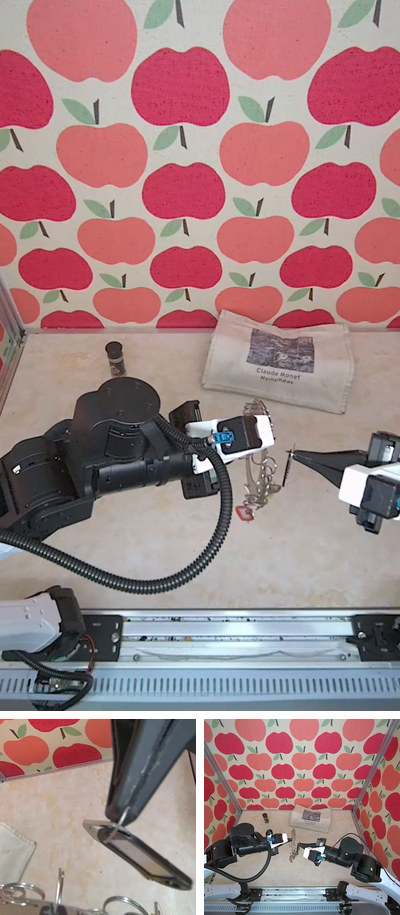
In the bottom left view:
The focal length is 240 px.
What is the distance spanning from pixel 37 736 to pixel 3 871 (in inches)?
17.40

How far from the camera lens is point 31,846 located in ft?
2.21

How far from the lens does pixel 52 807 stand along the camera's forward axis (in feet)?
2.42

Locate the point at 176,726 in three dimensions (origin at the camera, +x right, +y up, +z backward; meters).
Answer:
(0.029, 0.032, -0.093)

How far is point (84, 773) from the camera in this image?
0.78 meters

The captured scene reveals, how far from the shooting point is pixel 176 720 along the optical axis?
9.3cm

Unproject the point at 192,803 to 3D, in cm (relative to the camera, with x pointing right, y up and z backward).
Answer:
(21.2, 3.6, -60.8)

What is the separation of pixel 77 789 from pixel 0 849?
289 mm

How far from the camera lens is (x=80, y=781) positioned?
76.0 cm

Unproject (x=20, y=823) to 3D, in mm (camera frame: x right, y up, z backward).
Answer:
(-255, -21, -744)

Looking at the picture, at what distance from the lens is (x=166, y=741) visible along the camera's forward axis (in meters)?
0.09

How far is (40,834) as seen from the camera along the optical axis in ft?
2.28

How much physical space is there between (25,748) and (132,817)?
83.8cm

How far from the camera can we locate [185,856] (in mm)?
549

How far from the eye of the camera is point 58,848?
25.64 inches
